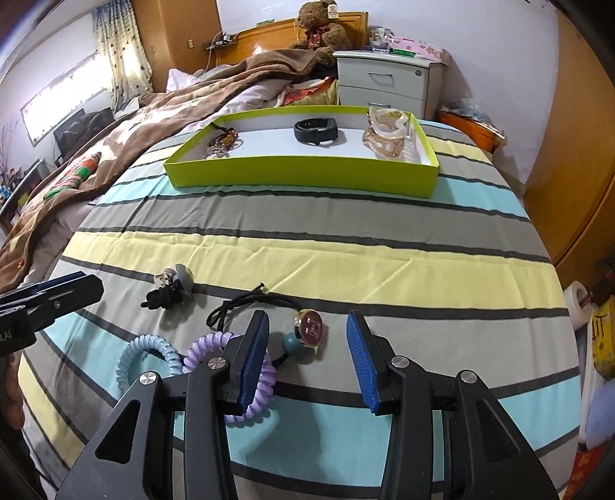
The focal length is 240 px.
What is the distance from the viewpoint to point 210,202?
20.4 cm

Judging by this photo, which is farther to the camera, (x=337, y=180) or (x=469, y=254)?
(x=337, y=180)

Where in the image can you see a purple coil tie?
[266,383]

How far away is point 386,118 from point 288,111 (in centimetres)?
13.6

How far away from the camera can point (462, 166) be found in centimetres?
21.1

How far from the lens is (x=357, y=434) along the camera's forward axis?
0.289 feet

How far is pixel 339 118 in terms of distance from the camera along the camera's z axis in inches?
10.59

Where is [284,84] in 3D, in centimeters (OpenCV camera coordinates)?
(-8.7, -69.8, 75.9)

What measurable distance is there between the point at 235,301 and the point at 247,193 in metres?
0.110

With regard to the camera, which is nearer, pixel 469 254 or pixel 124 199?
pixel 469 254

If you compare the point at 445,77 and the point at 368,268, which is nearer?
the point at 368,268

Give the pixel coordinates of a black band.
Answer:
[315,130]

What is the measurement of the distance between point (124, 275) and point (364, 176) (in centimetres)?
22.2

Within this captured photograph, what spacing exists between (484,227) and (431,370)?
129 mm

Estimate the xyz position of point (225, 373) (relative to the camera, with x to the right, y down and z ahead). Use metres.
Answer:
(-0.028, 0.039, 0.070)

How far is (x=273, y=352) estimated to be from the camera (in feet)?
0.390

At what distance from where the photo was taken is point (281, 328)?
12.7 cm

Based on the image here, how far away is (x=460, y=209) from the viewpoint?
0.555 feet

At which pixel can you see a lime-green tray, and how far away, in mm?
[304,179], 194 mm

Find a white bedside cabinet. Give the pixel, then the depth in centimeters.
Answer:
(388, 82), 67.3 centimeters

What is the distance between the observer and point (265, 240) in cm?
16.8

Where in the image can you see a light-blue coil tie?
(148, 355)
